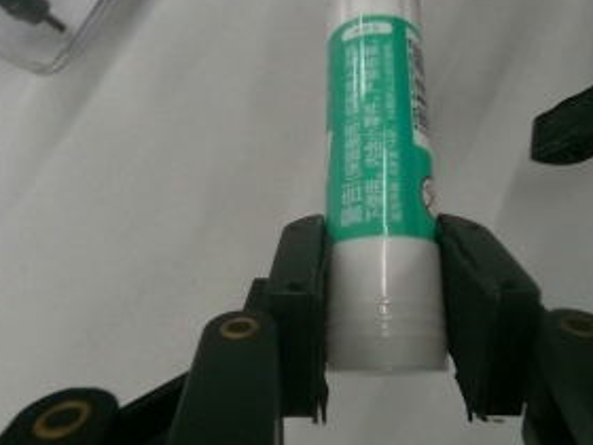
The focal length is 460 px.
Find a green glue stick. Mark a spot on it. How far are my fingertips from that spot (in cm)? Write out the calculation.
Where the fingertips would meet: pixel (372, 257), depth ≈ 11.4 cm
Green glue stick: pixel (378, 153), depth ≈ 8.5 cm
Ahead = object depth - fingertip depth = 8.5 - 11.4 = -2.9 cm
Right of the fingertips ≈ -0.1 cm
Down from the fingertips ≈ -2.1 cm
Distance = √(ahead² + right² + down²) = √((-2.9)² + (-0.1)² + (-2.1)²) = 3.6 cm
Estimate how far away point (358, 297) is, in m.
0.080
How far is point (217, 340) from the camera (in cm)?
6.6
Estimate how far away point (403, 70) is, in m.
0.092
